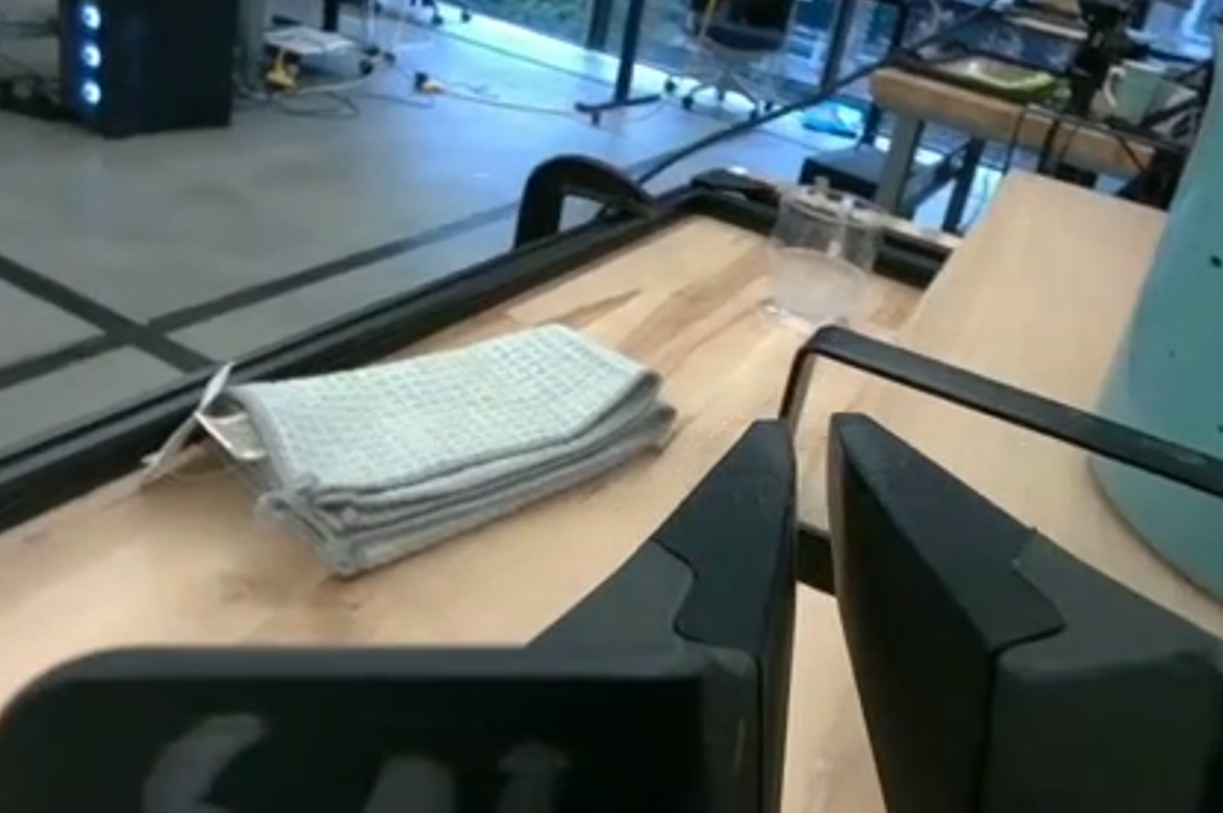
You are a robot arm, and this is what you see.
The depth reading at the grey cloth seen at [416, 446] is 388 millimetres.
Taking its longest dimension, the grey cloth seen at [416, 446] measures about 177 millimetres.
